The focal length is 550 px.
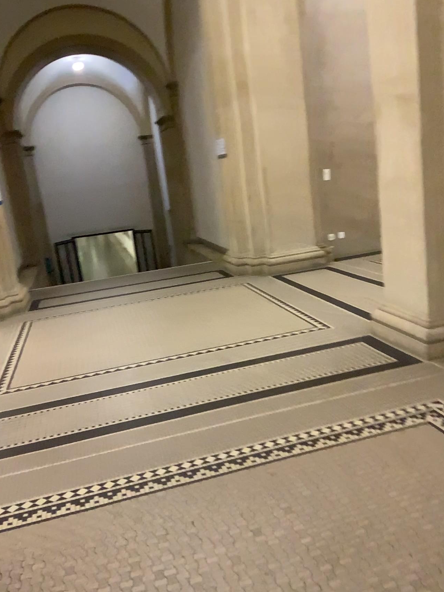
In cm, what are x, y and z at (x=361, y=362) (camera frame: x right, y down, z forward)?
(94, 45, 373)

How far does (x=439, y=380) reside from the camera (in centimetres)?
329

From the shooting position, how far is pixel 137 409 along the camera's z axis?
11.4 feet

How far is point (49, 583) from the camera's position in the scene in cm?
202

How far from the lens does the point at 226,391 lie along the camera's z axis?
3587 millimetres

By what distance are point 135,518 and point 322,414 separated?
1.22m

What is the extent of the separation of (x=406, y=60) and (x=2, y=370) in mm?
3701

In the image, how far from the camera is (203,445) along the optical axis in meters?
2.89

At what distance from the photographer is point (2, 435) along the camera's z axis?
329 centimetres

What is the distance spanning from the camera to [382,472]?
8.05 feet

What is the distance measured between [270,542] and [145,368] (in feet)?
7.48

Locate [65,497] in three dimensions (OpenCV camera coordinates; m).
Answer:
(-0.72, 0.93, 2.55)

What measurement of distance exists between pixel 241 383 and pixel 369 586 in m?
1.93

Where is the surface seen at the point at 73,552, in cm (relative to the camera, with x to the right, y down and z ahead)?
(-58, 100, 217)

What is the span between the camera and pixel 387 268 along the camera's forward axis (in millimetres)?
4054

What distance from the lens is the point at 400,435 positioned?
275 cm

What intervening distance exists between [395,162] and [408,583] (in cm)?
270

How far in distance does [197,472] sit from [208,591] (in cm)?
78
